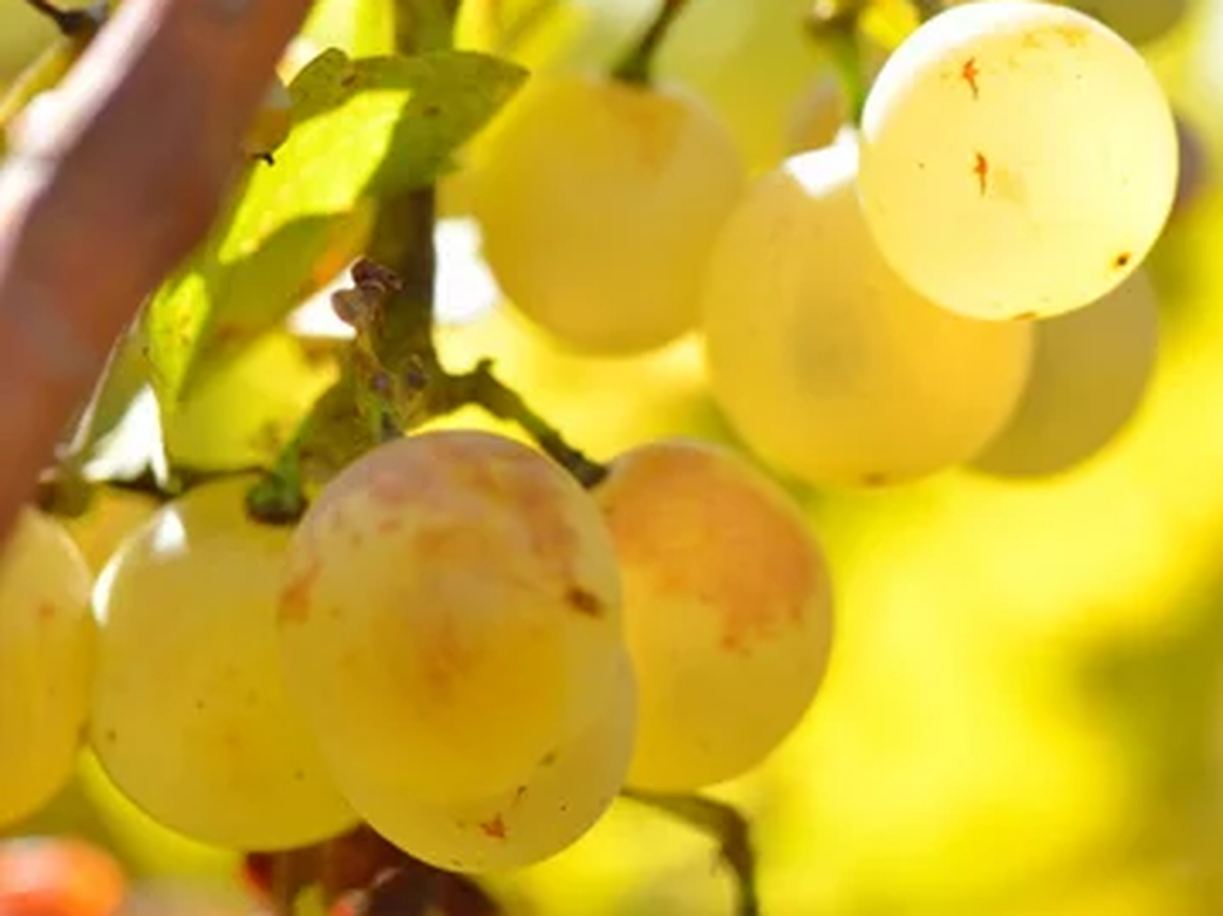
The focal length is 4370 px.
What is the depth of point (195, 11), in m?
0.148
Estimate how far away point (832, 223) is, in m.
0.201
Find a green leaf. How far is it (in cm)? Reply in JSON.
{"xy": [318, 195], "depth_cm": 19.1}
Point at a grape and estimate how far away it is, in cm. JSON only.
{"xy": [206, 679], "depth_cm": 19.2}
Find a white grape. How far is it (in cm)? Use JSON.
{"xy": [843, 338], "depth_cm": 20.2}
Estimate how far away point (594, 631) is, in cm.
18.2
